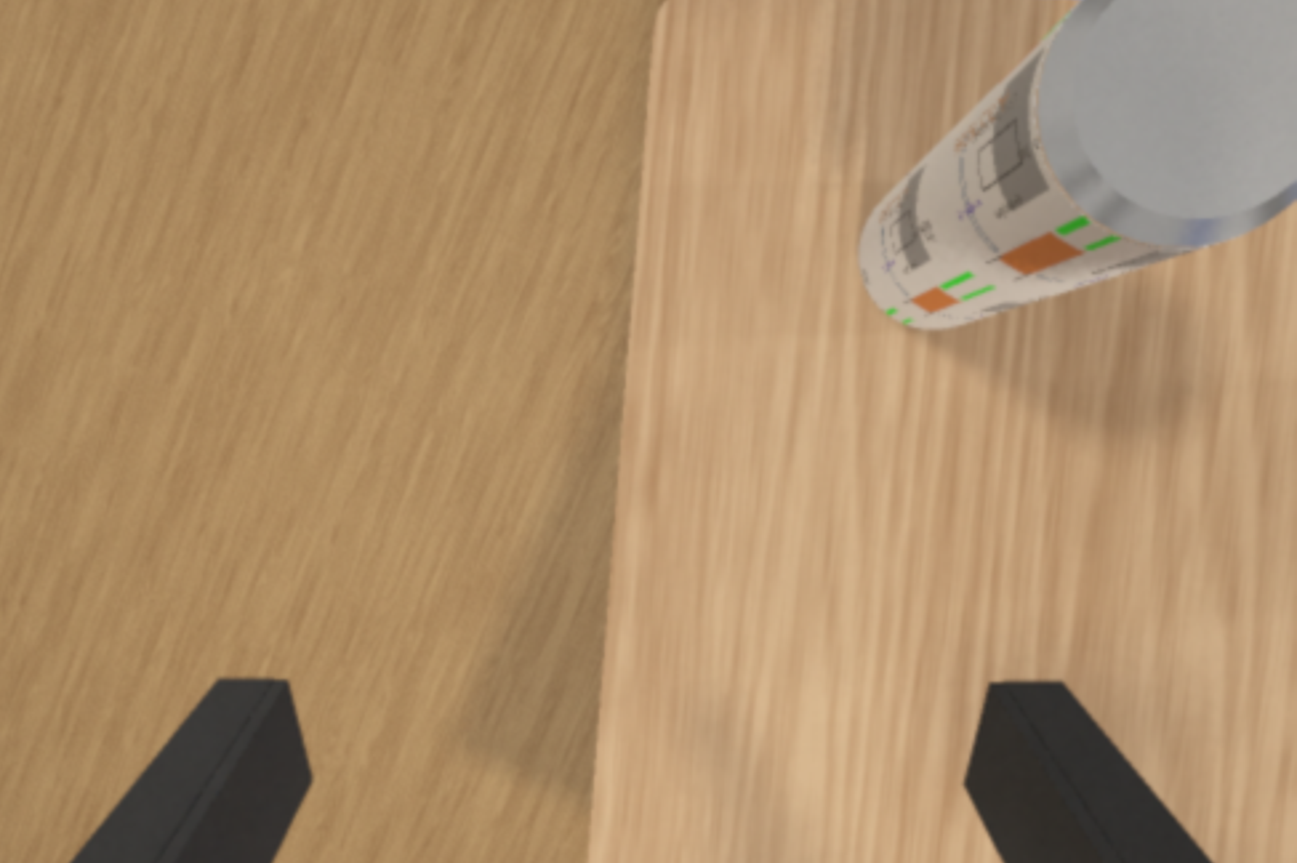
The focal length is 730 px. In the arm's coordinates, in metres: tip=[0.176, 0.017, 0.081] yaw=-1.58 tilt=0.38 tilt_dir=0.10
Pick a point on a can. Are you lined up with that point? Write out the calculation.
Can: pixel (1103, 145)
Where the gripper would land: (653, 543)
Offset right in the image ≈ 0.083 m
Offset up in the image ≈ 0.095 m
Image right, in the arm's axes = (cos(yaw), sin(yaw)) = (cos(-1.58), sin(-1.58)) = (-0.009, -1.000)
Image up, in the arm's axes = (-sin(yaw), cos(yaw)) = (1.000, -0.009)
Move = offset right × image right + offset up × image up = 0.083 × (-0.009, -1.000) + 0.095 × (1.000, -0.009) = (0.094, -0.084) m
New position = tip + move = (0.176, 0.017) + (0.094, -0.084) = (0.270, -0.067) m
Distance to move = √(0.094² + (-0.084)²) = 0.126 m
Lined up (within 0.02 m)? 0.126 ≥ 0.02, so no
